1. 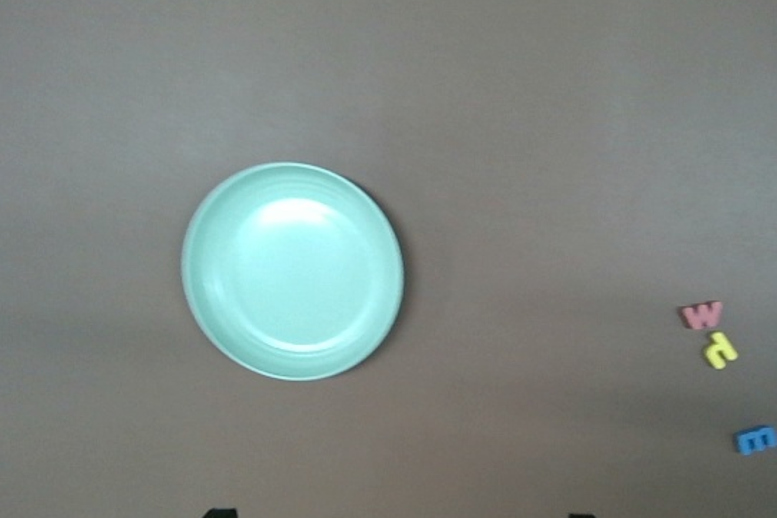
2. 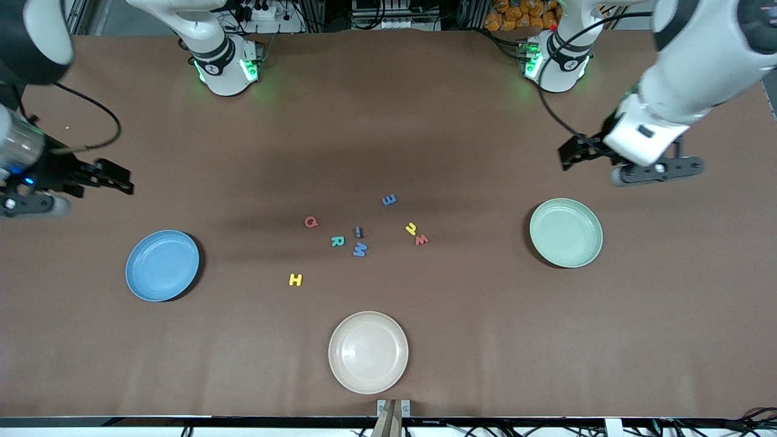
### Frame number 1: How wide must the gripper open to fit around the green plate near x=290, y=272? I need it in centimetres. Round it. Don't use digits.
Twenty centimetres.

